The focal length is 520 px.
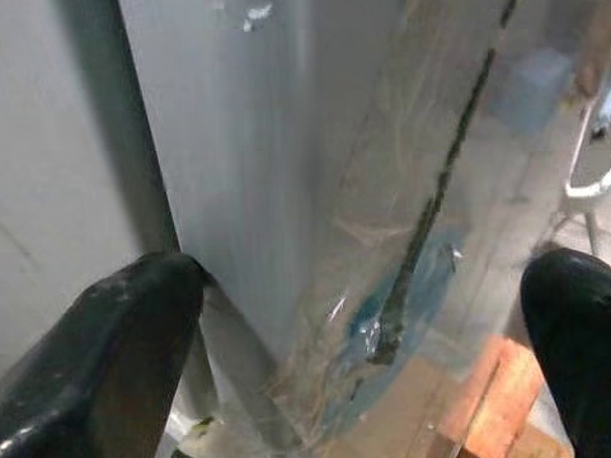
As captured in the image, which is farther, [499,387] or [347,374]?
[499,387]

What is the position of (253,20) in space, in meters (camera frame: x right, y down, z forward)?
(-0.006, -0.025, 0.064)

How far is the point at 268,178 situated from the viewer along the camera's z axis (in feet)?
0.24

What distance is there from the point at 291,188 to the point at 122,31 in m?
0.03

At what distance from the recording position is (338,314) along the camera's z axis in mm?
99

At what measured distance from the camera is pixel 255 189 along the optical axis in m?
0.08

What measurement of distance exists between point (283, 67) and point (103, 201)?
0.157ft

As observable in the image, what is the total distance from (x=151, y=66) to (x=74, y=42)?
0.01 metres

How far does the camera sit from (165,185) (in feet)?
0.29

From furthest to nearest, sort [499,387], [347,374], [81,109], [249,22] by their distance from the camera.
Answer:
[499,387] > [347,374] > [81,109] > [249,22]

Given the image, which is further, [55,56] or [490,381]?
[490,381]

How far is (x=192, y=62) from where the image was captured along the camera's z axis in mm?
71

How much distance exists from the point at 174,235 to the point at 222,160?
29 millimetres

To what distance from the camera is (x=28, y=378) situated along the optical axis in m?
0.06

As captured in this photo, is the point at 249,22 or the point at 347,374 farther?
the point at 347,374

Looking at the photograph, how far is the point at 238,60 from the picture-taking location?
0.220ft

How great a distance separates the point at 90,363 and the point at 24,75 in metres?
0.05

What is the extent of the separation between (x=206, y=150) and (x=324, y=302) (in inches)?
1.36

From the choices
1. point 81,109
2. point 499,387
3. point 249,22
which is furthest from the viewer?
point 499,387

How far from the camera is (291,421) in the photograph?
0.361ft

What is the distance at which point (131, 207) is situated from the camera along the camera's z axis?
0.10 m

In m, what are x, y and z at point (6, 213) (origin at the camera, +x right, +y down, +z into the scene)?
(-0.066, -0.003, 0.117)

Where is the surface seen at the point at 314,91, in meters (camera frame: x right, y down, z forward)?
(0.001, -0.018, 0.068)
